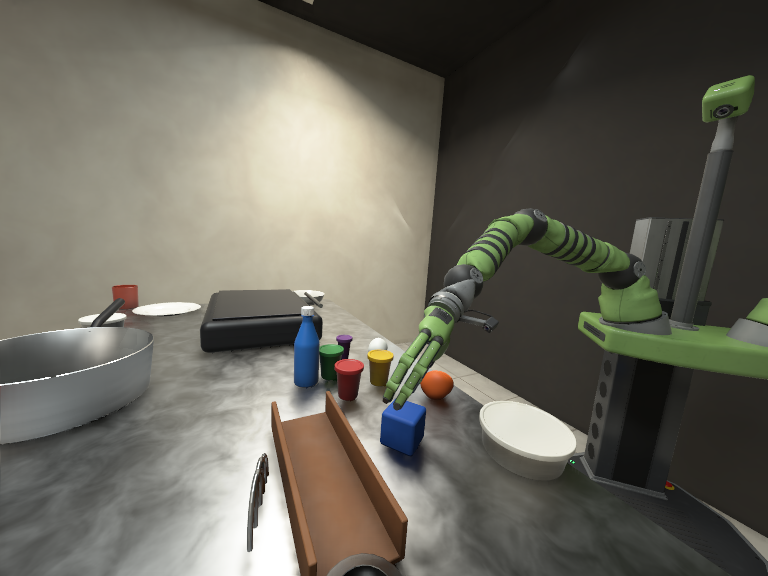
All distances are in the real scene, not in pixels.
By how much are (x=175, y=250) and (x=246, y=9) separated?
1.960 metres

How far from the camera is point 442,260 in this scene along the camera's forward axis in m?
3.195

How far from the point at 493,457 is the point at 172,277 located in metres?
2.640

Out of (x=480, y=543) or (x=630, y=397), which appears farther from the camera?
(x=630, y=397)

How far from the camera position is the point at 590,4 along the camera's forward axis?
72.69 inches

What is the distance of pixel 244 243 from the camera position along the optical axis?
2480 mm

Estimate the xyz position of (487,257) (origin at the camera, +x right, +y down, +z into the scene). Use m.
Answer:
(0.215, -0.063, 0.593)

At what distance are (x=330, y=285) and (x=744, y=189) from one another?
2752 millimetres

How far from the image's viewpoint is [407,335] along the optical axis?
346.3cm

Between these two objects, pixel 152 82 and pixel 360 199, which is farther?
pixel 360 199

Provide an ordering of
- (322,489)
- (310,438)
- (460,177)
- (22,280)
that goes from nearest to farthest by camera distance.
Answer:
(322,489) < (310,438) < (22,280) < (460,177)

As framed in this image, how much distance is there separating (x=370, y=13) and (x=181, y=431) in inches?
120.59

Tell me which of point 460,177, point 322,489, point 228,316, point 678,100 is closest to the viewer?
point 322,489

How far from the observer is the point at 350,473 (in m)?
0.403

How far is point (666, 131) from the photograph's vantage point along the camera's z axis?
1.534m

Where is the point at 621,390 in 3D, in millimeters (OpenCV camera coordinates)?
(934, 403, 1120)

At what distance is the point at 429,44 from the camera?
8.547 feet

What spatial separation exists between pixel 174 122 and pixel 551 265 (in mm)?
3002

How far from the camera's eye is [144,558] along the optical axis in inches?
11.44

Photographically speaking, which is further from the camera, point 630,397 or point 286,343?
point 630,397

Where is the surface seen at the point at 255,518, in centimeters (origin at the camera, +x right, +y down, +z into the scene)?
(-14.4, 25.8, 31.8)

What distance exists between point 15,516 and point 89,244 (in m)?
2.459

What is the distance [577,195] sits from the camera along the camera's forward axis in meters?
1.935
